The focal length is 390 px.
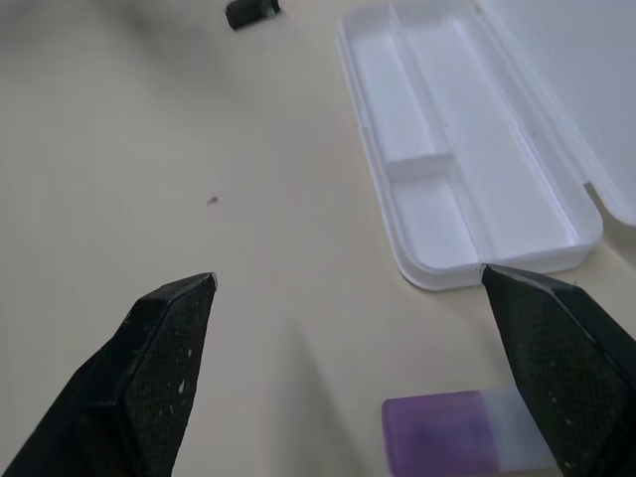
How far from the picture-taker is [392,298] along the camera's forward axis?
0.17 m

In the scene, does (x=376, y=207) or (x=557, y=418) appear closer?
(x=557, y=418)

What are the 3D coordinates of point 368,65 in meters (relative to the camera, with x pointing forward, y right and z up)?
(0.248, 0.033, 0.109)

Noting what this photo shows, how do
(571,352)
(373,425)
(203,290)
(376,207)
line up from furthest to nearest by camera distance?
(376,207) → (373,425) → (203,290) → (571,352)

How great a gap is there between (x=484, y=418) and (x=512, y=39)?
0.24m

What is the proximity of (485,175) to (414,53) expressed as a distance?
10.5cm

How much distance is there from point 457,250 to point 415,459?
3.44 inches

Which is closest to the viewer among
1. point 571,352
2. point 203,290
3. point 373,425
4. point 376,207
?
point 571,352

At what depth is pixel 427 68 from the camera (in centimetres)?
24.4

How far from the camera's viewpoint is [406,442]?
0.14 m

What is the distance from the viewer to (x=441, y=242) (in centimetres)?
17.9

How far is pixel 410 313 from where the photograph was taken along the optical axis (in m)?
0.17

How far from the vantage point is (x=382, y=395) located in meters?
0.15

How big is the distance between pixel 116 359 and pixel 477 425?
12.5 cm

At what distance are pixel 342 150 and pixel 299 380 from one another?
123 mm

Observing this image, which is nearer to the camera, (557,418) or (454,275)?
(557,418)

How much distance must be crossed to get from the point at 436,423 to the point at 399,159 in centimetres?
12.5

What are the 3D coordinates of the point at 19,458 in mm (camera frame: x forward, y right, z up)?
(53, -41, -31)

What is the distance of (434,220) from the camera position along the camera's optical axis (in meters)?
0.18

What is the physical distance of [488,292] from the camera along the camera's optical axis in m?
0.10

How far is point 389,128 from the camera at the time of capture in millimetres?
216

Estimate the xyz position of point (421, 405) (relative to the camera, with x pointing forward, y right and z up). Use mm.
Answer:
(145, 39, -63)

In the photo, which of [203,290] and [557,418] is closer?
[557,418]
